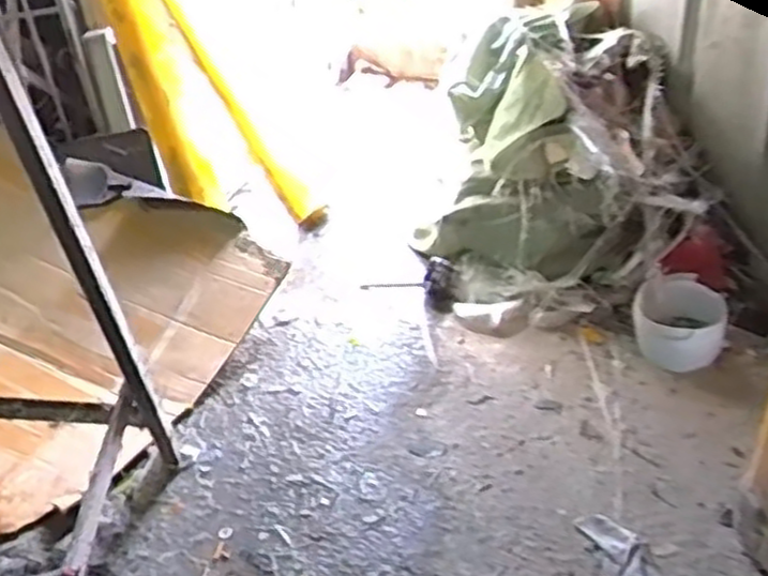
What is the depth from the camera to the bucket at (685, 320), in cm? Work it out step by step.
Edge pixels: (679, 273), (679, 372)
Actual size parallel to the image plane ≈ 18.1 cm
Apparent size = 372 - 273 = 99 px
Focal length ≈ 780 px
Depth = focal length · actual size / apparent size = 780 · 18.1 / 99 = 142.6 cm
